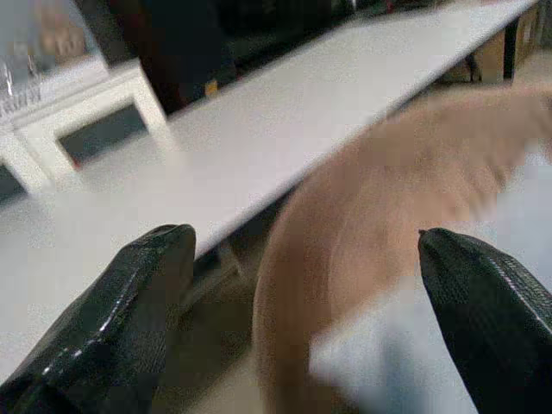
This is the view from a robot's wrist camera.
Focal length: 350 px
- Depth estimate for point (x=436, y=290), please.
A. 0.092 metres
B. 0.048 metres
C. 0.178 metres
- A.
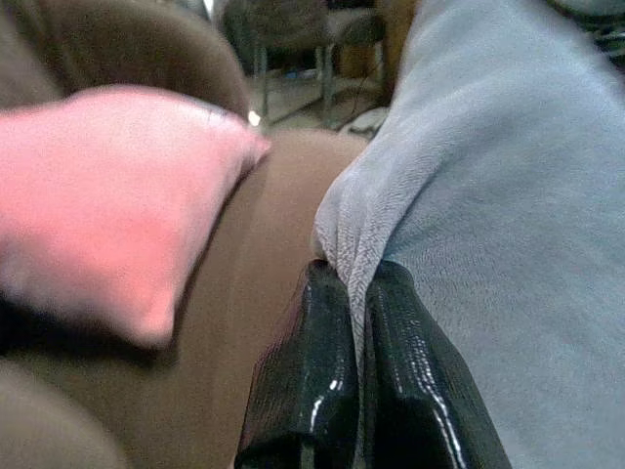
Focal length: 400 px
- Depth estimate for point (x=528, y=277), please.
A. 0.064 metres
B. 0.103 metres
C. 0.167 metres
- B.
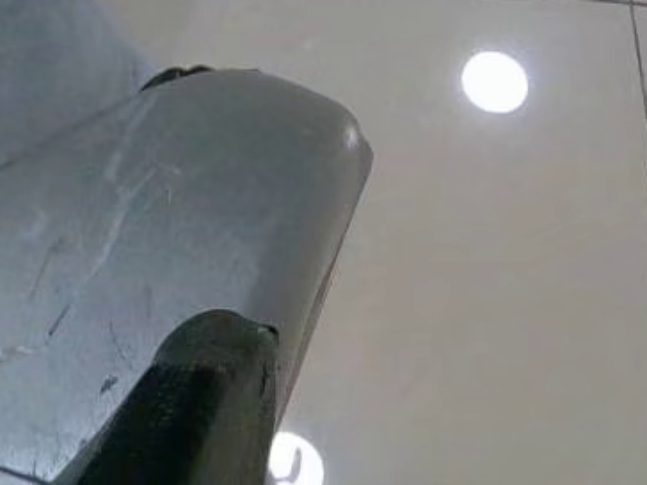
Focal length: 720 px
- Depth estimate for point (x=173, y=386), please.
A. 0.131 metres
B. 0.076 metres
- B.
